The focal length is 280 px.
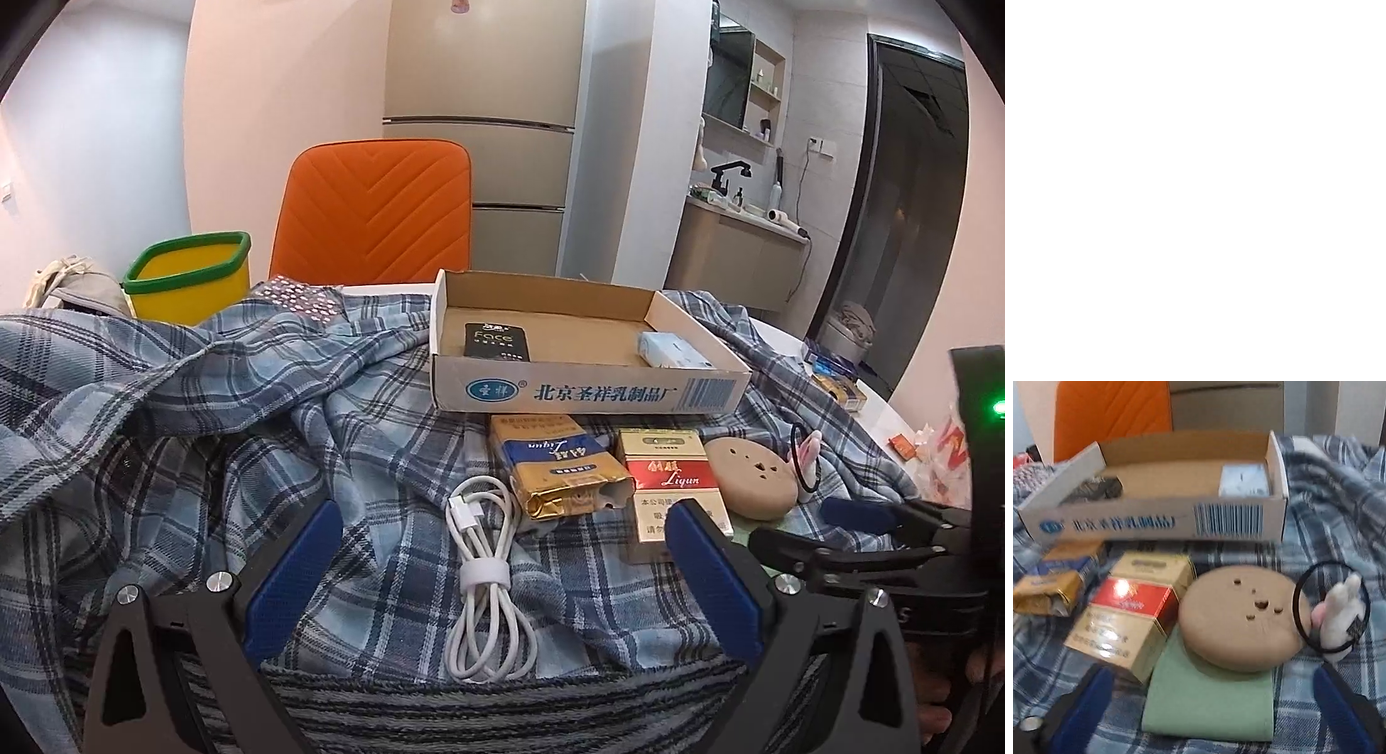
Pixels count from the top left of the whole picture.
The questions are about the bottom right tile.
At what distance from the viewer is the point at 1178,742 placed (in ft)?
0.414

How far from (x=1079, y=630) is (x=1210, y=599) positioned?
0.086 m

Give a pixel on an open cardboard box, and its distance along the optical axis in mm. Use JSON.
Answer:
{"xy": [1159, 520], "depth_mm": 208}

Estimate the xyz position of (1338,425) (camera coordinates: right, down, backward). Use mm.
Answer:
(585, -624, -971)

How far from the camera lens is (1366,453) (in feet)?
1.027

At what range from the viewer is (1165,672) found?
0.495ft

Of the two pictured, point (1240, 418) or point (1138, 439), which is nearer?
point (1138, 439)

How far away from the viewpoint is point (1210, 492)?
0.279 meters

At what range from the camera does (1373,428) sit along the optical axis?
939 millimetres

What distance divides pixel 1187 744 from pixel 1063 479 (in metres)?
0.302

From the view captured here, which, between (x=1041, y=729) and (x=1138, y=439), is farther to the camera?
(x=1138, y=439)

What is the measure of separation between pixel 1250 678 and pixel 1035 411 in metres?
1.907

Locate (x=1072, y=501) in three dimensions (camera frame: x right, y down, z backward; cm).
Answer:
(-12.6, -6.7, -25.1)

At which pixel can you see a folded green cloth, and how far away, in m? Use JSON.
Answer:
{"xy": [1209, 709], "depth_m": 0.131}

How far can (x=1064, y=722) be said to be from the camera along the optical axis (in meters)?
0.067

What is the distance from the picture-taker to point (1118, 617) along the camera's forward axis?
161 millimetres

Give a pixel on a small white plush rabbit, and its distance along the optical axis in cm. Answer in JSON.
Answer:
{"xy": [1337, 615], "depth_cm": 13.9}

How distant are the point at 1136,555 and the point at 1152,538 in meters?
0.025

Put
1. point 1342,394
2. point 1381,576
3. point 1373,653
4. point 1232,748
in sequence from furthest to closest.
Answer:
point 1342,394
point 1381,576
point 1373,653
point 1232,748

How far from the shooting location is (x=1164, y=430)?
0.553 m

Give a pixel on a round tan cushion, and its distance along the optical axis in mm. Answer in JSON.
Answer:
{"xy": [1235, 619], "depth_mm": 161}
